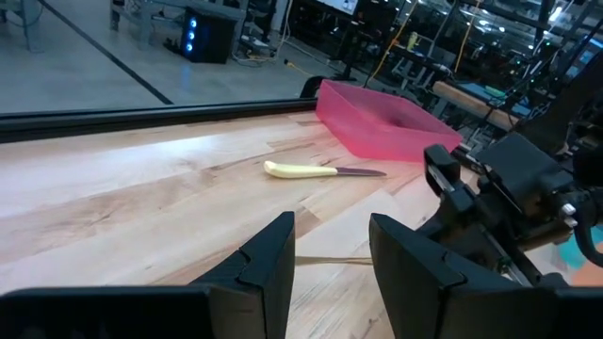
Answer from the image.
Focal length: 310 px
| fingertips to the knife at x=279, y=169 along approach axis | 0.252 m |
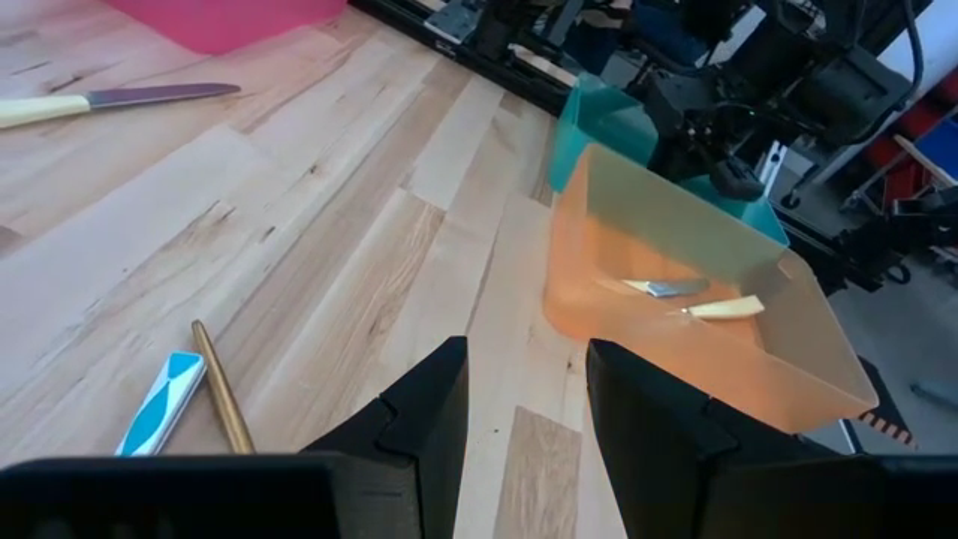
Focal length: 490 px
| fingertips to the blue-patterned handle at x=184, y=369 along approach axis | 0.088 m |
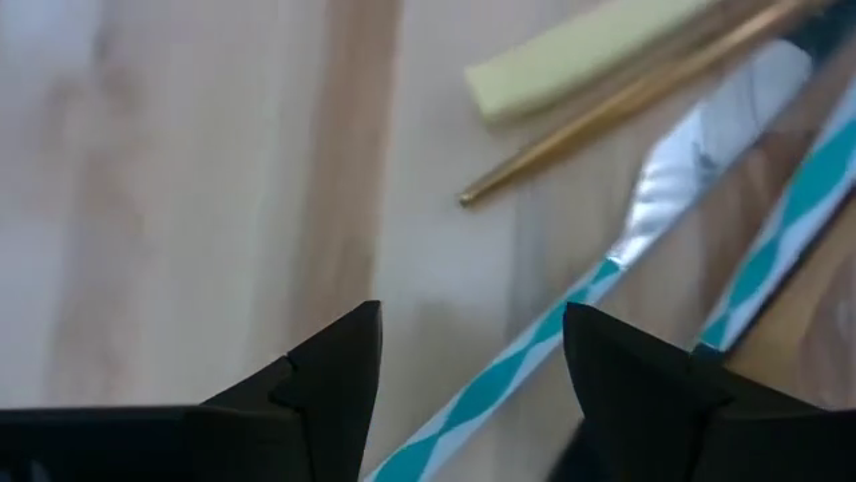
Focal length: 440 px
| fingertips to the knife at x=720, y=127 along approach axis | 0.028 m |
